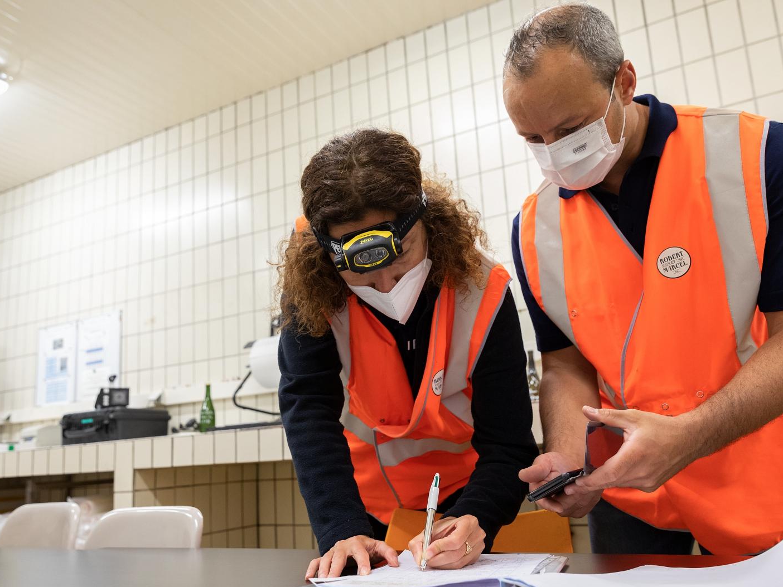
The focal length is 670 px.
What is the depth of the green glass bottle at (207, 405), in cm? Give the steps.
Opposite edges: (207, 383), (206, 431)
Actual size ≈ 27.1 cm
Size in the image = √((207 - 206)² + (431 - 383)²) = 48 px
Distance from the camera = focal length × actual size / size in the image = 670 × 27.1 / 48 = 378.3 cm
